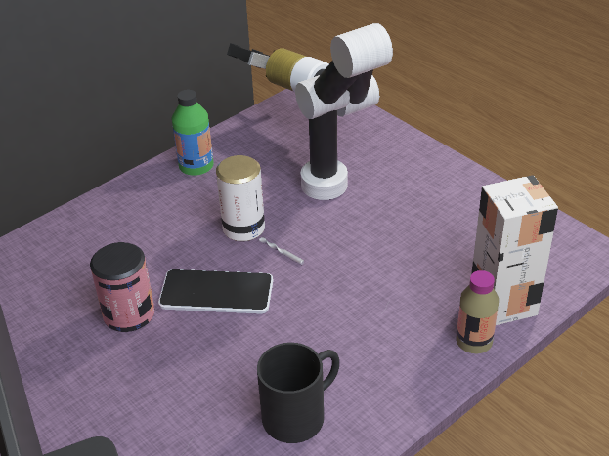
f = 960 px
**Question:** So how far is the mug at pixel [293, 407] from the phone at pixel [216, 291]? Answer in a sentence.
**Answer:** In the real scene, the mug at pixel [293, 407] and the phone at pixel [216, 291] are separated by 0.29 m, point to point.

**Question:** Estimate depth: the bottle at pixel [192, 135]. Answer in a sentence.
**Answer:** The range from the camera to the bottle at pixel [192, 135] is 1.54 m.

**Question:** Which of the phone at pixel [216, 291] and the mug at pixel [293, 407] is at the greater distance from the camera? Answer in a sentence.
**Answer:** Of the phone at pixel [216, 291] and the mug at pixel [293, 407], the one farther from the camera is the phone.

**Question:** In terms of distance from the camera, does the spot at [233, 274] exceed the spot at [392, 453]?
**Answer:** Yes

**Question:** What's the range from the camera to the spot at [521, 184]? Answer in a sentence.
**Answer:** Seen from the camera, the spot at [521, 184] lies at a depth of 1.24 m.

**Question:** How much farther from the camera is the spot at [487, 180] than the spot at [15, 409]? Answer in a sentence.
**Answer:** The depth of the spot at [487, 180] minus the depth of the spot at [15, 409] comes out to 0.80 m.

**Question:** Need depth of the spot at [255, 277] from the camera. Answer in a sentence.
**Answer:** The range from the camera to the spot at [255, 277] is 1.39 m.

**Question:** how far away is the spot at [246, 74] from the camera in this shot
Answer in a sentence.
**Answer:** Relative to the camera, the spot at [246, 74] sits at a depth of 2.01 m.

